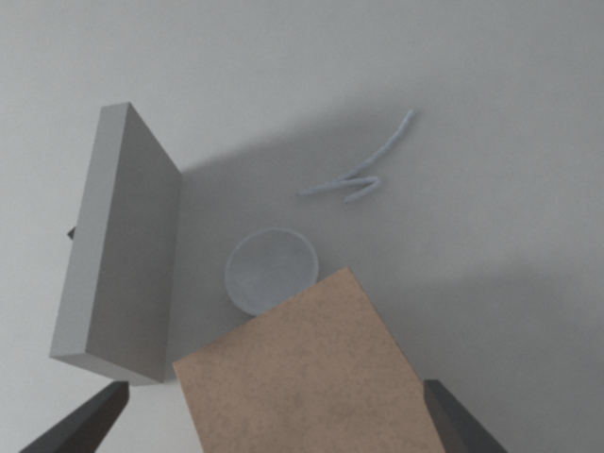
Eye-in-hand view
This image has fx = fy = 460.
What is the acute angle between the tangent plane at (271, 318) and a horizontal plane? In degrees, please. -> roughly 0°
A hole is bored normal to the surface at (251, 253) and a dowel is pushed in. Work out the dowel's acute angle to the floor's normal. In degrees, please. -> roughly 50°
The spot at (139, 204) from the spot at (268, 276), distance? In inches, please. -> roughly 4.9in
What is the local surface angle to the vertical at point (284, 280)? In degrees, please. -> roughly 90°
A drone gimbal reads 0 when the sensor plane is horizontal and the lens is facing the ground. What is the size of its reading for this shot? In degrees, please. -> roughly 30°
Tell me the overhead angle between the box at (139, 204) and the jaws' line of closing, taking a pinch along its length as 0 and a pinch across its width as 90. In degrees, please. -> roughly 87°
